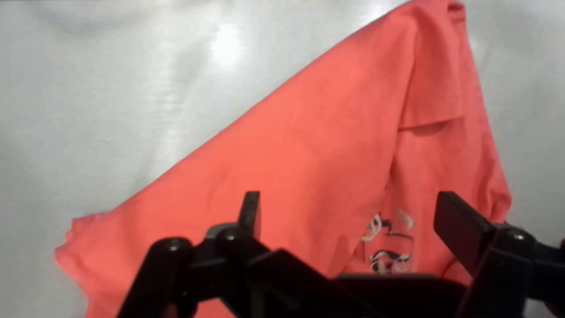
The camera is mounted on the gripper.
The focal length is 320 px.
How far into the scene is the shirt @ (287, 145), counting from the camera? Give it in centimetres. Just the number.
28
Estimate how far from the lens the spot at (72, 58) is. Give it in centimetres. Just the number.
29
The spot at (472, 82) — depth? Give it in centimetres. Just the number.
29
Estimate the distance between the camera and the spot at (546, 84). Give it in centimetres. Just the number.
29
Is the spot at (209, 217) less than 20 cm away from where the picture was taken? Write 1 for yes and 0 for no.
0
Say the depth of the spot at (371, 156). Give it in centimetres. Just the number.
28
